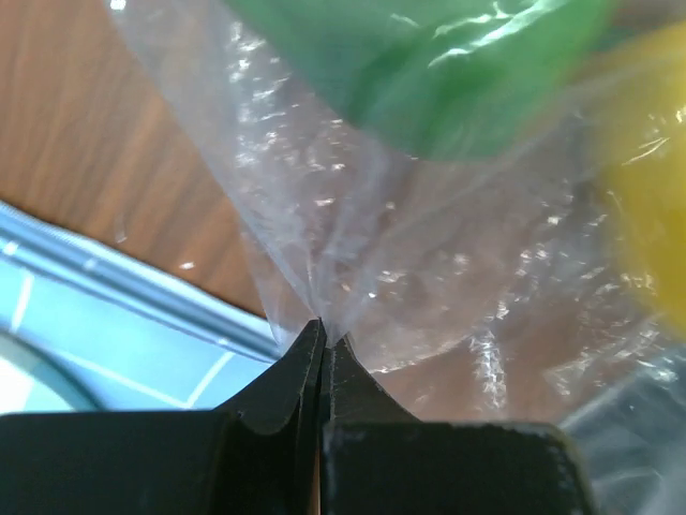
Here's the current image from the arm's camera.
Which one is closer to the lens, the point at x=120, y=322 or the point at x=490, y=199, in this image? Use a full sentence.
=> Of the point at x=490, y=199 and the point at x=120, y=322, the one nearer the lens is the point at x=490, y=199.
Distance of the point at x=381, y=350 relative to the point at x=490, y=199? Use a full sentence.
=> The actual distance between the point at x=490, y=199 and the point at x=381, y=350 is close to 77 mm.
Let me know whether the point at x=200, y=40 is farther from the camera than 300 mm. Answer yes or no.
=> no
